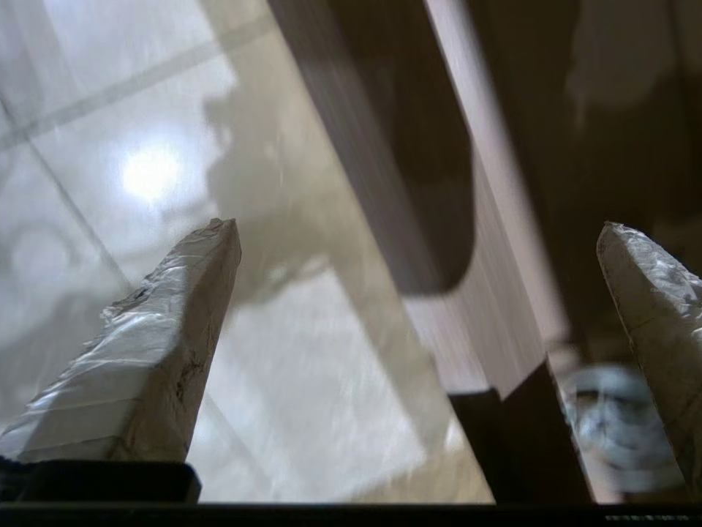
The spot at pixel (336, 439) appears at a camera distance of 63 cm.
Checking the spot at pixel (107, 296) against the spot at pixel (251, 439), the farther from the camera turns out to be the spot at pixel (251, 439).
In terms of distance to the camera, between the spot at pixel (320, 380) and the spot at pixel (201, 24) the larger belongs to the spot at pixel (320, 380).
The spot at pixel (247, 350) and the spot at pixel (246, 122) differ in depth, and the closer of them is the spot at pixel (246, 122).
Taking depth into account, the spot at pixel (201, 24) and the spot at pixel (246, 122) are 9 cm apart.
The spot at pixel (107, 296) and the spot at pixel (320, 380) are 26 cm apart.
